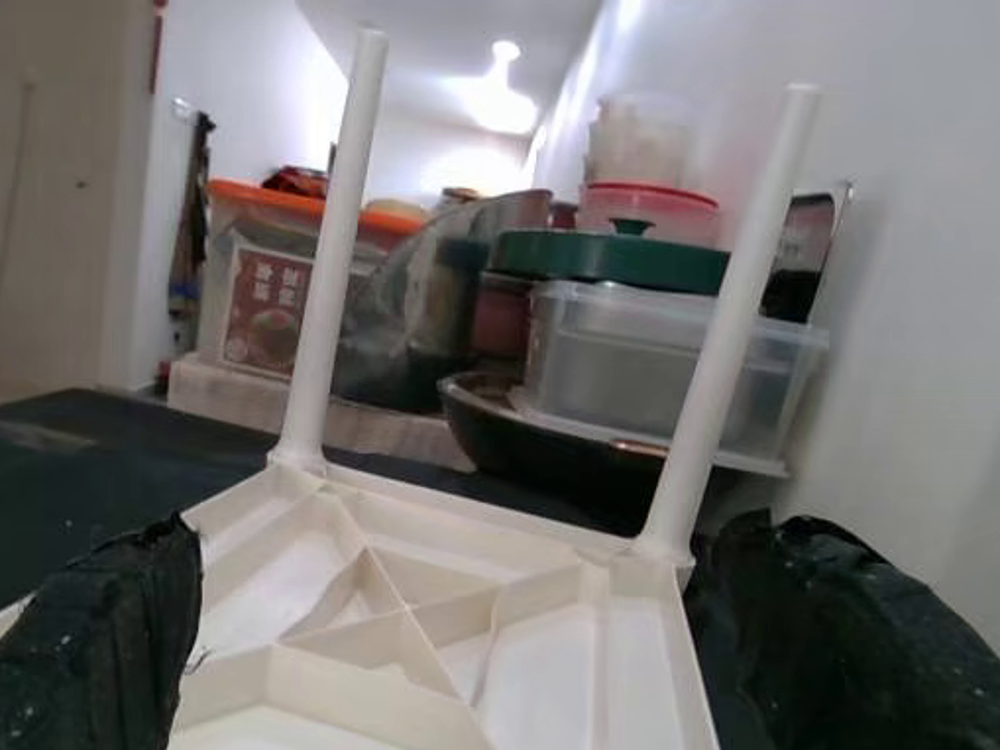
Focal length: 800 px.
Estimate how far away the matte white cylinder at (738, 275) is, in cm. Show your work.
Physical size: about 36.4 cm
Edges: (661, 556), (792, 85)
Apparent size = sqrt((792 - 661)^2 + (556 - 85)^2) = 489 px
Distance from the camera = focal length * physical size / apparent size = 800 * 36.4 / 489 = 59.6 cm
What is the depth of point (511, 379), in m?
1.120
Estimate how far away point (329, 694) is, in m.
0.378
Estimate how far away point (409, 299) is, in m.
1.164
